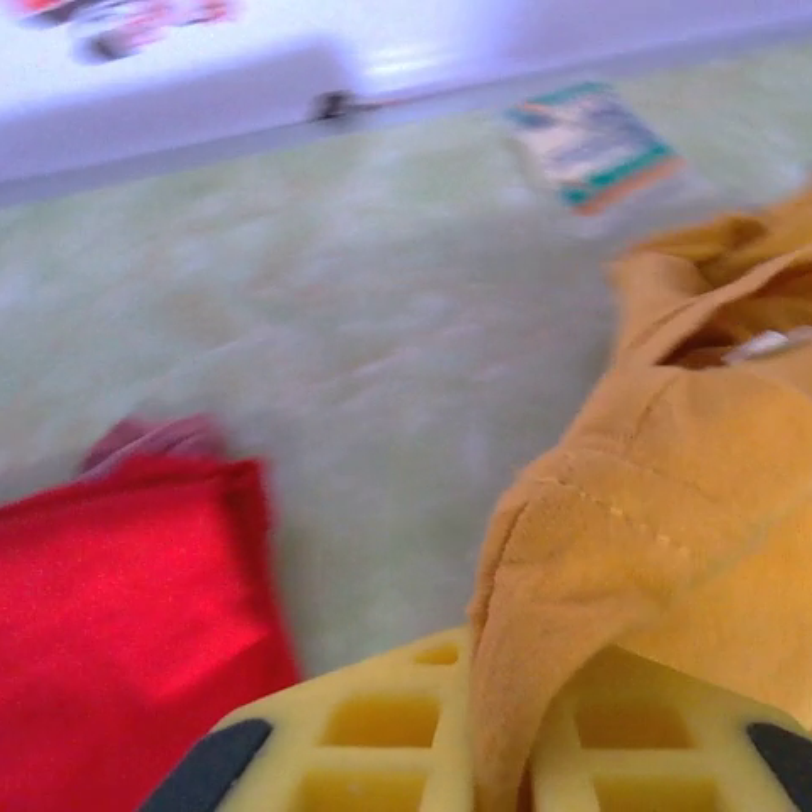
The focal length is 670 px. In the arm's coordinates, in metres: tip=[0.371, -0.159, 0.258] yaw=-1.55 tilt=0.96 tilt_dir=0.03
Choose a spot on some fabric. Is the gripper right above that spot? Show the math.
Fabric: pixel (119, 625)
Spot straight below the gripper: (515, 693)
Gap right in the picture ~ -0.170 m
Gap up in the picture ~ 0.022 m
Picture right, in the arm's axes = (cos(yaw), sin(yaw)) = (cos(-1.55), sin(-1.55)) = (0.021, -1.000)
Picture up, in the arm's axes = (-sin(yaw), cos(yaw)) = (1.000, 0.021)
Move = gap right * picture right + gap up * picture up = -0.170 * (0.021, -1.000) + 0.022 * (1.000, 0.021) = (0.018, 0.170) m
New position = tip + move = (0.371, -0.159) + (0.018, 0.170) = (0.389, 0.011) m
Length of the move = sqrt(0.018**2 + 0.170**2) = 0.171 m
Lined up (within 0.02 m)? 0.171 >= 0.02, so no
